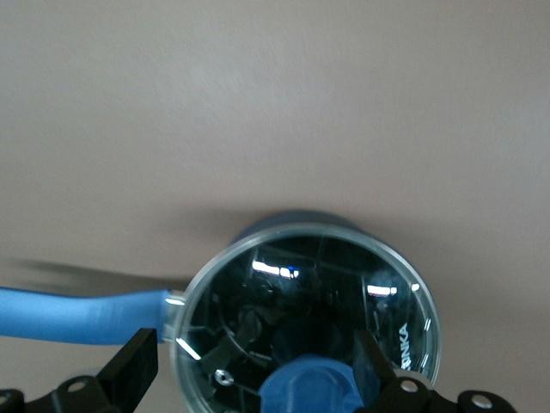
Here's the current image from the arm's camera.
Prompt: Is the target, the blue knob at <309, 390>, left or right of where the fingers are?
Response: Right

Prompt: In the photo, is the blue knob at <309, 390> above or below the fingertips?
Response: Below

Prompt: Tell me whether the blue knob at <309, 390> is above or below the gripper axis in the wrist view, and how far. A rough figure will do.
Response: Down 3 centimetres

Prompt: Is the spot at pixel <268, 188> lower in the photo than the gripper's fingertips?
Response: No

